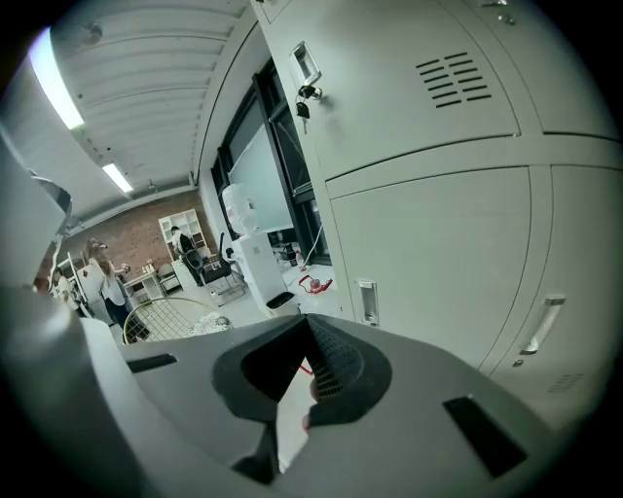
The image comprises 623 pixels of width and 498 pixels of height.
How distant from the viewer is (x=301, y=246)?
1466mm

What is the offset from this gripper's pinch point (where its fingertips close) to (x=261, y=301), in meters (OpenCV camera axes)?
(-0.453, 0.508, 1.224)

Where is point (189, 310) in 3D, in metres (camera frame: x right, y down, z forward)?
(-2.144, 1.215, 2.065)

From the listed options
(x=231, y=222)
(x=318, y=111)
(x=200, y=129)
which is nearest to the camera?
(x=318, y=111)

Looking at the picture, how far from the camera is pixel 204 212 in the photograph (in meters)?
3.601

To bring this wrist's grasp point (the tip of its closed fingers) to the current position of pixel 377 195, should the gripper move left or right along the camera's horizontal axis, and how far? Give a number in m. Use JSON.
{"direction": "right", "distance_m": 0.097}

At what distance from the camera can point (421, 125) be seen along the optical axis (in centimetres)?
10.9

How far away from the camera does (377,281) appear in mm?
224

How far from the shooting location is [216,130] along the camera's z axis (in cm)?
179.4

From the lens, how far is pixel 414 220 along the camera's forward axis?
156mm

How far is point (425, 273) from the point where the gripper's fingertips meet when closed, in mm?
173

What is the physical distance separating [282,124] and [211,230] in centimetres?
354.0

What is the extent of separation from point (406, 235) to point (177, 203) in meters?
4.849

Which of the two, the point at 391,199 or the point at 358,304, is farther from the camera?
the point at 358,304

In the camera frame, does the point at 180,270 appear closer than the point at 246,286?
No

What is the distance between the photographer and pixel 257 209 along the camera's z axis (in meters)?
2.099

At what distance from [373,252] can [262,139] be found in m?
1.857

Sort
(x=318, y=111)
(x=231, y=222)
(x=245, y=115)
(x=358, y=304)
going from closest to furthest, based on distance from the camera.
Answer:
1. (x=318, y=111)
2. (x=358, y=304)
3. (x=231, y=222)
4. (x=245, y=115)

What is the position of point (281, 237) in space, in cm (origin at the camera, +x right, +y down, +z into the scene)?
(-35.5, -7.1, 190.2)

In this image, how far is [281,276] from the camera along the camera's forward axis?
4.659 ft

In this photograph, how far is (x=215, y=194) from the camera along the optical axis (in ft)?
10.115

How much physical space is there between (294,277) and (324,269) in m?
0.295

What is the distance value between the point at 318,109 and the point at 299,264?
1.225 m

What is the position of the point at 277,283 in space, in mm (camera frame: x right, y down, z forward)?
(-301, 393, 1383)

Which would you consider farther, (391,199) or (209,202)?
(209,202)

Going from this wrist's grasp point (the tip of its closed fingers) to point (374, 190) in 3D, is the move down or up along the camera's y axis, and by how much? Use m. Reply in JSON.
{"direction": "up", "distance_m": 0.123}

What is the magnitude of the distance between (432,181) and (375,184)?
70mm
